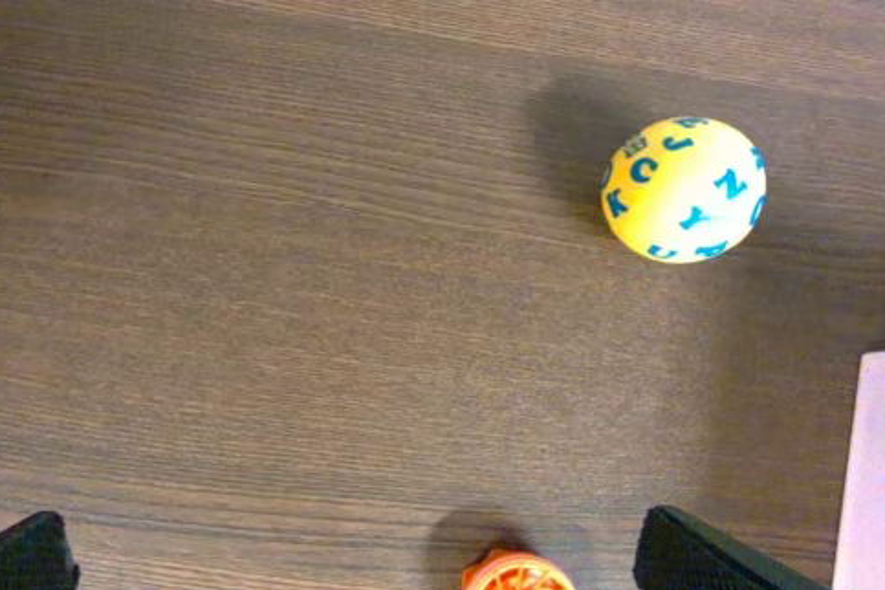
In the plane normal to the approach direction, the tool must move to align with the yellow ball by 13 centimeters to the right and 1 centimeter up.
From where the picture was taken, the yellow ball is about 25 centimeters away.
